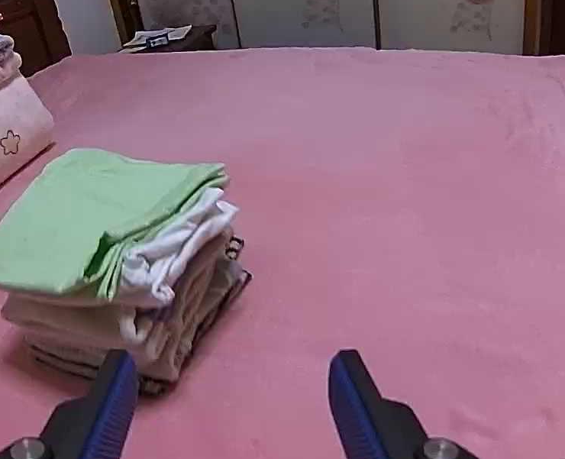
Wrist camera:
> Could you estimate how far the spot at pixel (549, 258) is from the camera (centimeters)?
60.6 centimeters
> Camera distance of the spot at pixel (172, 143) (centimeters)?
105.3 centimeters
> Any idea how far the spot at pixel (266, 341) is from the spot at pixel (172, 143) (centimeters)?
63.5 centimeters
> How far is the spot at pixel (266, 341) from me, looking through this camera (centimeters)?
57.3 centimeters
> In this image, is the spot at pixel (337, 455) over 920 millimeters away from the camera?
no
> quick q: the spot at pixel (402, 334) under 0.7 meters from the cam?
yes
